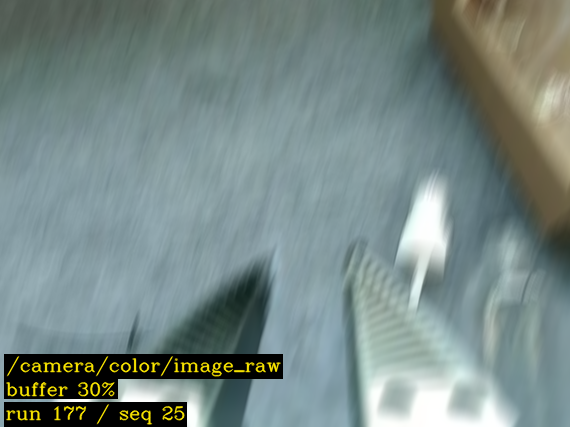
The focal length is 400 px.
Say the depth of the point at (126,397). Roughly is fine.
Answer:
0.08 m
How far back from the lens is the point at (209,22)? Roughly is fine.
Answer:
0.31 m
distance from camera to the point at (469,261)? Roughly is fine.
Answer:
0.20 m
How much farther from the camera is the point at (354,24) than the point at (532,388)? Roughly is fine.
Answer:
0.10 m
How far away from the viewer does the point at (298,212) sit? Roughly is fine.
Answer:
0.23 m
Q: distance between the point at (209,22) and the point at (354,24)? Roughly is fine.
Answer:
0.11 m
